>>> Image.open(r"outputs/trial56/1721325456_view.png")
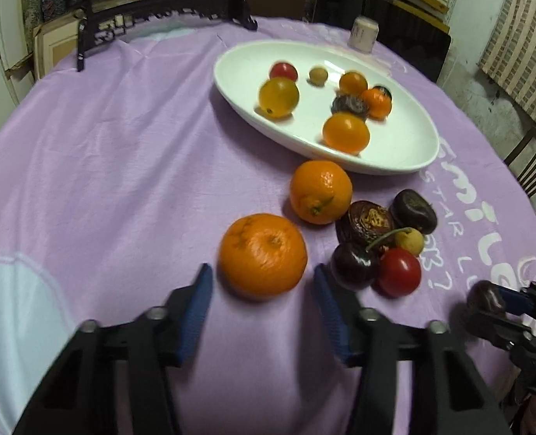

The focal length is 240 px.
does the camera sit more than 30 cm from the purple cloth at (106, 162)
no
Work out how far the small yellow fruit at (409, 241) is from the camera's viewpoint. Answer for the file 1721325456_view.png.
The small yellow fruit at (409, 241) appears at a camera distance of 14.0 cm.
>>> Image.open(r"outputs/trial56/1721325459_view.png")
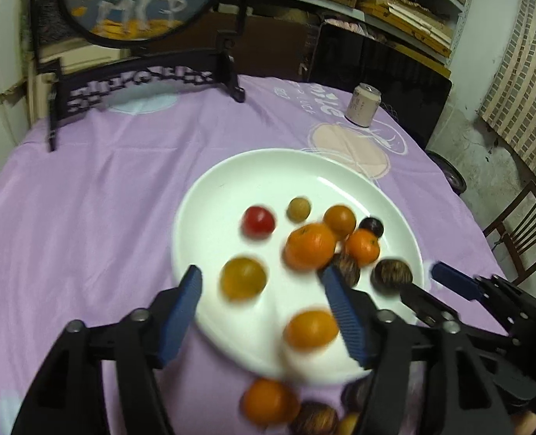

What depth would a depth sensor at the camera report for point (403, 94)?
The depth of point (403, 94) is 107.8 cm.
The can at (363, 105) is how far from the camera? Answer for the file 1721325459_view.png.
The distance between the lens and the can at (363, 105) is 44.5 cm.
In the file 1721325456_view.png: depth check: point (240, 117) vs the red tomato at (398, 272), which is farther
Of point (240, 117) and the red tomato at (398, 272), the more remote from the camera is point (240, 117).
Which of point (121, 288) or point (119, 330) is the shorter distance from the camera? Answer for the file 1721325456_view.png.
Between point (121, 288) and point (119, 330), the one that comes first in depth is point (119, 330).
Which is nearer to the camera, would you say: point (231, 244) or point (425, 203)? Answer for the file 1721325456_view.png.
Between point (231, 244) and point (425, 203), the one more in the foreground is point (231, 244).
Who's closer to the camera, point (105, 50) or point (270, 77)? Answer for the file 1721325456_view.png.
Of point (105, 50) and point (270, 77), the shallower in depth is point (270, 77).
